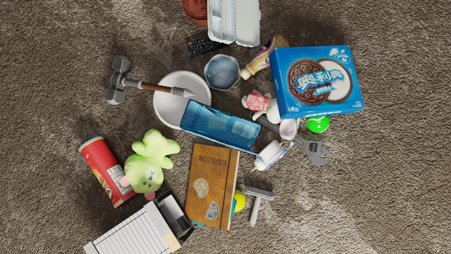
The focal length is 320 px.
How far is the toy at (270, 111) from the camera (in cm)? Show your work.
Edges: (243, 95), (297, 129)
Actual span across the view: about 18.6 cm
Span in the image = sqrt((297 - 243)^2 + (129 - 95)^2) = 64 px
Distance = focal length * actual span / span in the image = 320 * 18.6 / 64 = 93.0 cm
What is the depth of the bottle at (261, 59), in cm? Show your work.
Edges: (243, 78), (284, 38)
Actual span across the view: about 17.5 cm
Span in the image = sqrt((284 - 243)^2 + (78 - 38)^2) = 57 px
Distance = focal length * actual span / span in the image = 320 * 17.5 / 57 = 98.2 cm
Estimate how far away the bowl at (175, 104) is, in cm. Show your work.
Edges: (157, 116), (203, 79)
Actual span across the view: about 18.0 cm
Span in the image = sqrt((203 - 157)^2 + (116 - 79)^2) = 59 px
Distance = focal length * actual span / span in the image = 320 * 18.0 / 59 = 97.6 cm
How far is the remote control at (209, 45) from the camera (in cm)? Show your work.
Edges: (190, 56), (227, 44)
Actual span across the view: about 12.2 cm
Span in the image = sqrt((227 - 190)^2 + (56 - 44)^2) = 39 px
Distance = focal length * actual span / span in the image = 320 * 12.2 / 39 = 100.1 cm
